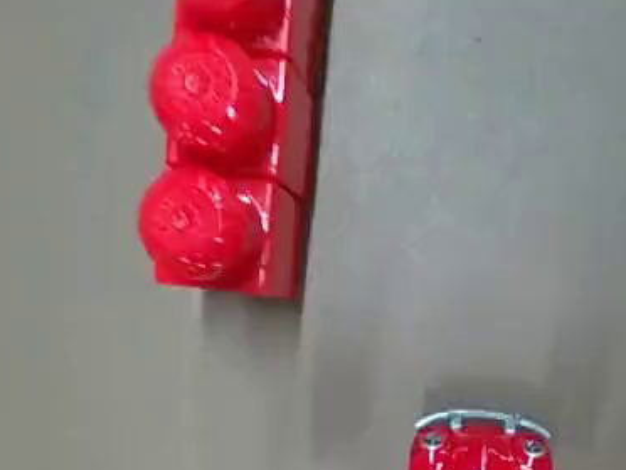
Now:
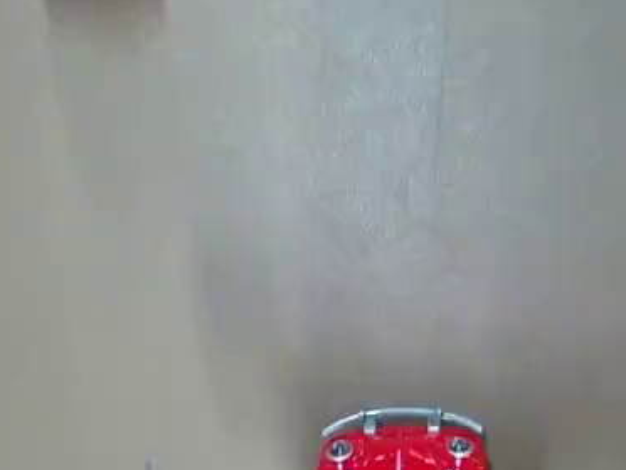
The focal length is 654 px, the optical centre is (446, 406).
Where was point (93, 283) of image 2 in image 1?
out of view
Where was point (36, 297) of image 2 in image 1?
out of view
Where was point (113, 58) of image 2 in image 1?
[246, 377]
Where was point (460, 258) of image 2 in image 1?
out of view
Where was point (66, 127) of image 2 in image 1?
[196, 421]
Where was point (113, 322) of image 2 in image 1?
out of view
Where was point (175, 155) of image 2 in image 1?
[281, 460]
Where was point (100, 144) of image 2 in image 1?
[221, 439]
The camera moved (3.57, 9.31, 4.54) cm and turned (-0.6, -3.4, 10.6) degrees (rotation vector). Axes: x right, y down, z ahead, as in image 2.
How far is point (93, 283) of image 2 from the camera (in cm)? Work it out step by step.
Match in image 1: out of view, so can't triangulate
Estimated depth ≈ 18.2 cm
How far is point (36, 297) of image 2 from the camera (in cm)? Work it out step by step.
Match in image 1: out of view, so can't triangulate
Estimated depth ≈ 18.3 cm
